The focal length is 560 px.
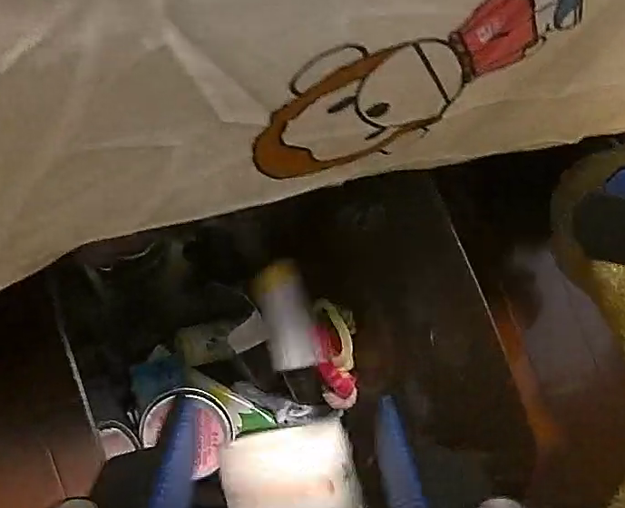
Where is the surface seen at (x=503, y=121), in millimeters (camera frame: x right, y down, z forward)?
(84, -58, 231)

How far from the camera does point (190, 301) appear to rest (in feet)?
1.294

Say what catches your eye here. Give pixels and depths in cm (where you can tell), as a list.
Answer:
- yellow cap (275,282)
- reddish wooden floor (555,337): 50.5 cm
- pale whitish block (288,492)
- dark bin (410,310)
- pink-lidded round tin (201,433)

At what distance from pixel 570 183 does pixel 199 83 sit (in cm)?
40.2

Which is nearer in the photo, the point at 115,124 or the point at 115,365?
the point at 115,124

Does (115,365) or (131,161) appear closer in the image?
(131,161)

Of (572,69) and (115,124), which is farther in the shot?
(572,69)

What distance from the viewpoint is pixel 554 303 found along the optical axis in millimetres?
514

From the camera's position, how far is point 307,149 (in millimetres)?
186

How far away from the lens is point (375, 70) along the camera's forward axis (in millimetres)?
155

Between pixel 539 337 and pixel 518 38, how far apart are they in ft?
1.306

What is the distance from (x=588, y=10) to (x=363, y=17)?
0.093 m

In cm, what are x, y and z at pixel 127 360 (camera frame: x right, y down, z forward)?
(-12.8, 7.4, 36.9)

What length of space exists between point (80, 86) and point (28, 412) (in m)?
0.319

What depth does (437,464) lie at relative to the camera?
92 mm

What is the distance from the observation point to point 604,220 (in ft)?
0.413

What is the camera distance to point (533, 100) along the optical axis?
0.219 m

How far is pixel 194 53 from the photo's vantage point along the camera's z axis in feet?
0.378
